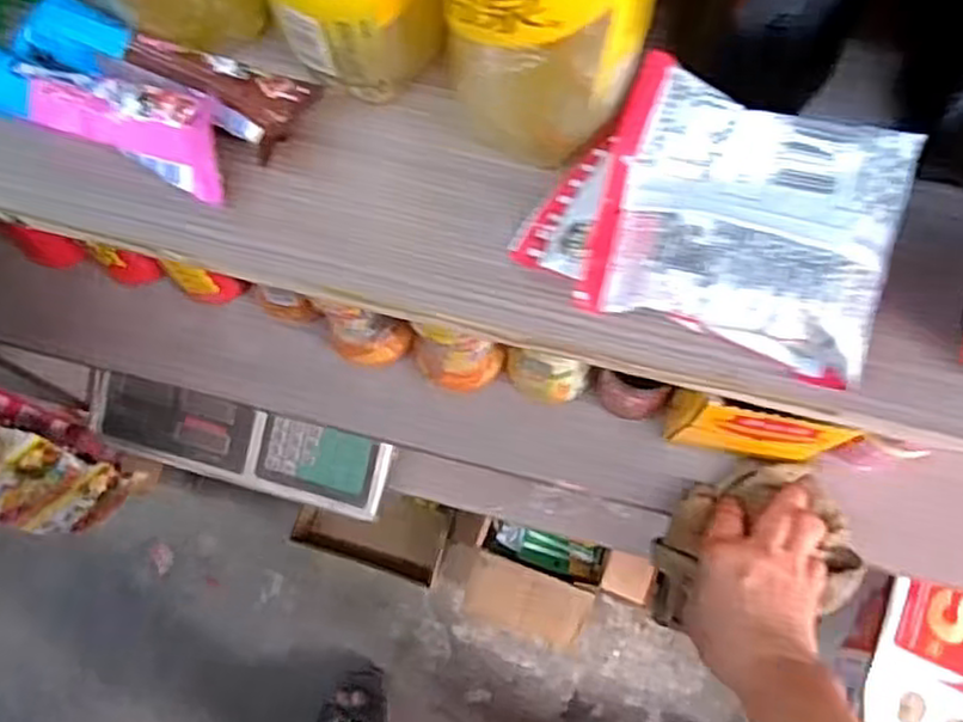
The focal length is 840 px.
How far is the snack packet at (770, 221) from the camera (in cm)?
29.0
